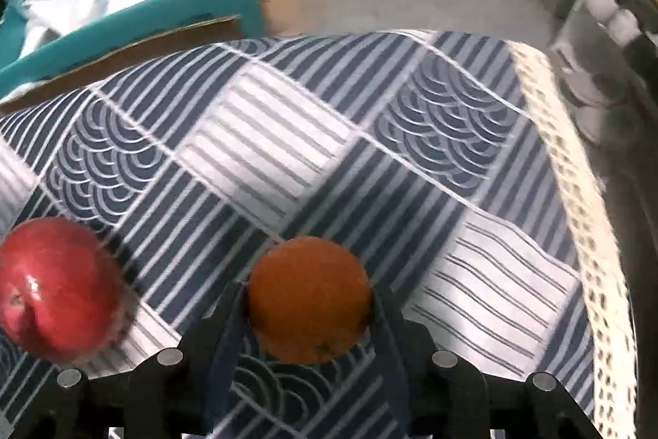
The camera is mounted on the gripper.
### How far is the bench at [322, 135] from where the picture was taken? Reply in plain English.
The z-distance from the camera to the bench at [322, 135] is 18.6 cm.

### How far is the orange at [308, 298] from where the picture was taken? Reply in plain English.
The z-distance from the camera to the orange at [308, 298] is 10.4 cm.

### For a 2.6 cm opening, is the orange at [308, 298] narrow enough? (Y/N)
N.

### Please give distance of the orange at [308, 298] from the bench at [322, 135]. Reply in plain English.
From the orange at [308, 298] to the bench at [322, 135] it is 10.5 cm.

